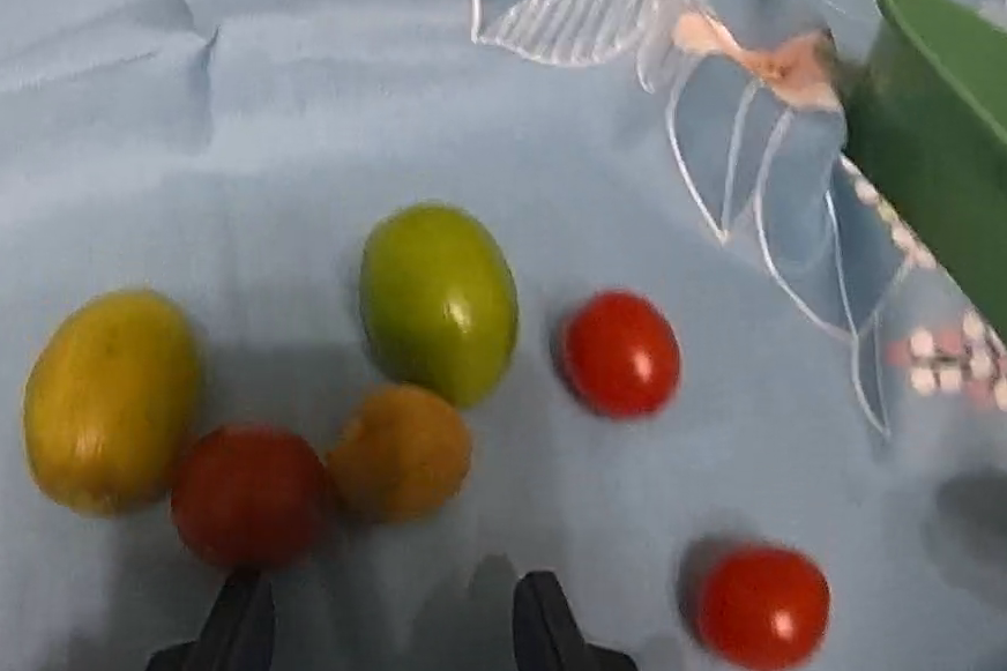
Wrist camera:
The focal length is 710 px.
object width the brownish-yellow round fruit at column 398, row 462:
2.4 centimetres.
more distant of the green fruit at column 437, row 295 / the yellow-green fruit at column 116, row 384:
The green fruit.
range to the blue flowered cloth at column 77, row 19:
18.0 centimetres.
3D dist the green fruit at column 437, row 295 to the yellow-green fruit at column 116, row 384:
6.4 centimetres.
